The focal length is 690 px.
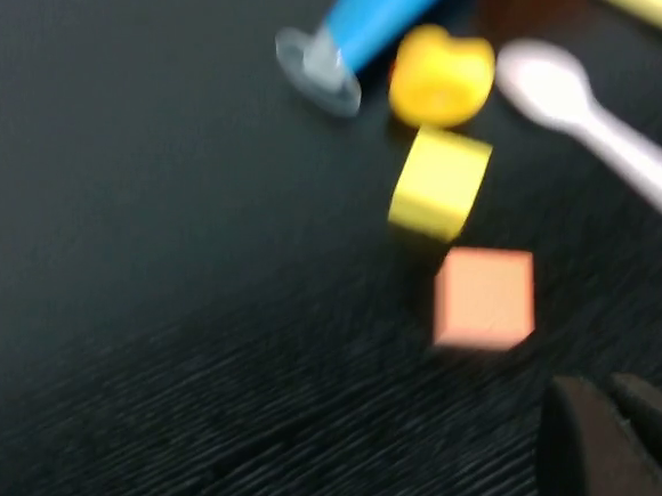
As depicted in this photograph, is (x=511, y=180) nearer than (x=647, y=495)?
No

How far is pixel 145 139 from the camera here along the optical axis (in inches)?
14.11

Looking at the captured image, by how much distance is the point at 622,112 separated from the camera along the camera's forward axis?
356 millimetres

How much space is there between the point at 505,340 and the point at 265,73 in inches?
7.29

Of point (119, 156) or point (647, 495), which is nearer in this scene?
point (647, 495)

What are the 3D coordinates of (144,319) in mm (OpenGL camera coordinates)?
(-90, -35, -332)

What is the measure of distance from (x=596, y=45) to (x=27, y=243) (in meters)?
0.309

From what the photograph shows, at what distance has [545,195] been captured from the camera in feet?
1.127

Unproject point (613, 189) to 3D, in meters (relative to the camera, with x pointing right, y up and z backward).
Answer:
(0.139, 0.029, -0.343)

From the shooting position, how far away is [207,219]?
345 millimetres

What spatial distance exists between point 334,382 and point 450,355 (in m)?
0.056

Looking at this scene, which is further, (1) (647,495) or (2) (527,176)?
(2) (527,176)

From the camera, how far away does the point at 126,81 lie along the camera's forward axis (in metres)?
0.368

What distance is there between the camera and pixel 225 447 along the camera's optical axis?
0.316 meters

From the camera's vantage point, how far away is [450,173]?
12.19 inches

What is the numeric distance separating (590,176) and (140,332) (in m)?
0.233

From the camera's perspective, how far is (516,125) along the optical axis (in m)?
0.355

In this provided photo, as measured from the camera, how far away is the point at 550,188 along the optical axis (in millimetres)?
344

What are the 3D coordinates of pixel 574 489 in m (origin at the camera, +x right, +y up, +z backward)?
(0.032, -0.032, -0.092)

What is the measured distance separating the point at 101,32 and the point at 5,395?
196 mm

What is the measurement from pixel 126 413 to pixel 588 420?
0.876ft
